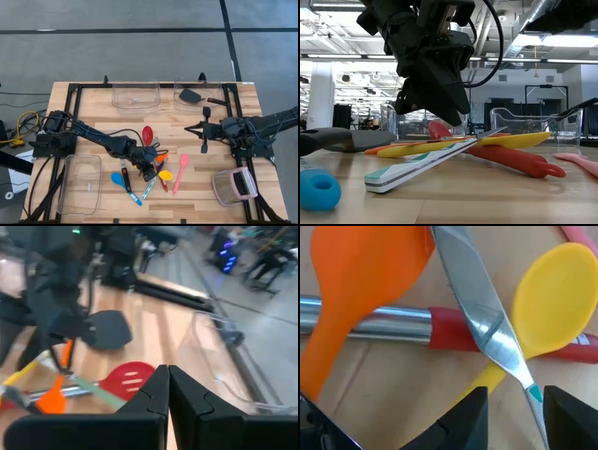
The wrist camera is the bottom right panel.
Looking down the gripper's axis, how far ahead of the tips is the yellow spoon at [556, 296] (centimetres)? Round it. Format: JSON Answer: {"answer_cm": 5}
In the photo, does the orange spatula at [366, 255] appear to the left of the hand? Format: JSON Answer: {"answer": true}
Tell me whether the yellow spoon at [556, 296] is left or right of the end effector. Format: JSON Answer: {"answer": "right"}
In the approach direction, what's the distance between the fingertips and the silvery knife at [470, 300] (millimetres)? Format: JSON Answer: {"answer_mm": 22}
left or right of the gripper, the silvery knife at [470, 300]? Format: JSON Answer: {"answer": "left"}
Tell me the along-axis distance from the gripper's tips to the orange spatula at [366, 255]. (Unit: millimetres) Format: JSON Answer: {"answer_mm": 13}
